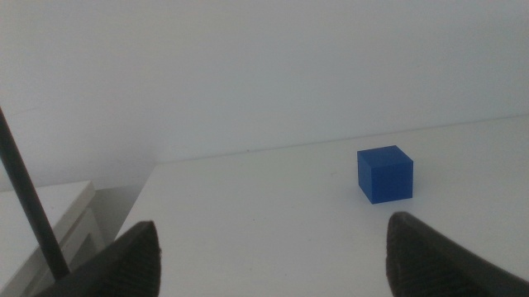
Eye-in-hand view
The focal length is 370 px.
the blue cube width (real): 6.3 cm
